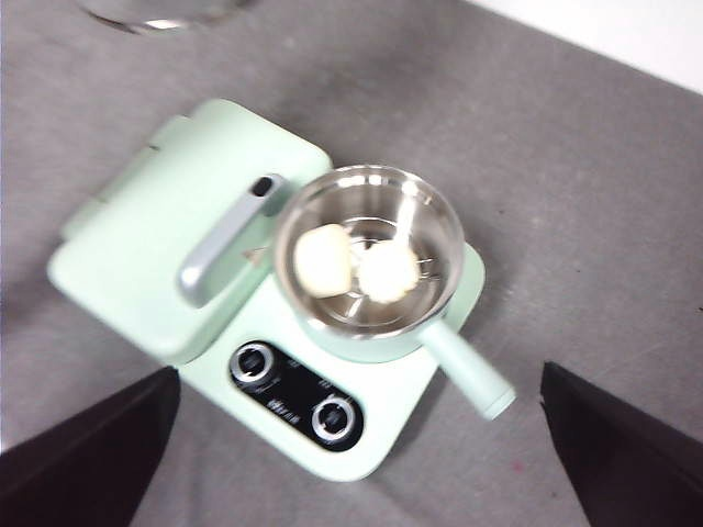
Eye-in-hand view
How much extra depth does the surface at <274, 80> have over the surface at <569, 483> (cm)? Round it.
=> 21
